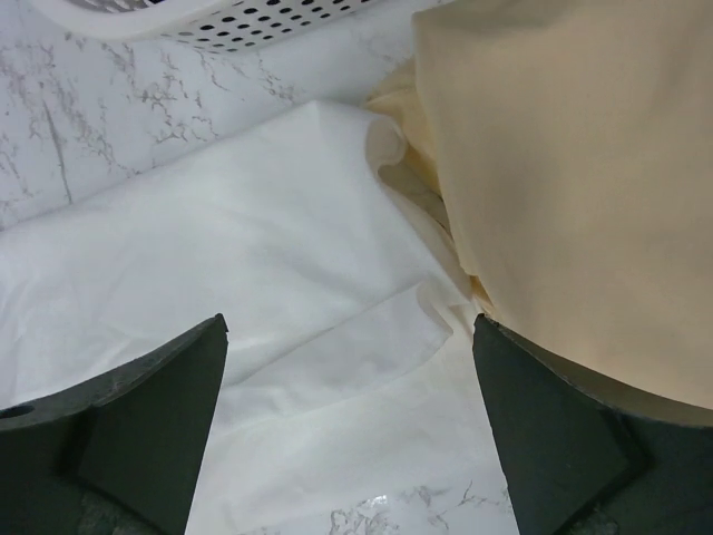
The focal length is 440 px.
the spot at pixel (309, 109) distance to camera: 24.4 centimeters
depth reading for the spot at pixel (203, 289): 27.3 centimeters
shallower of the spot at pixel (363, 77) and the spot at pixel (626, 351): the spot at pixel (626, 351)
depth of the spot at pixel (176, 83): 27.1 centimeters
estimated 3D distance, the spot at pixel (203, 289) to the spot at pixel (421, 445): 16.1 centimeters
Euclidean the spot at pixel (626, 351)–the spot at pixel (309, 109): 19.6 centimeters
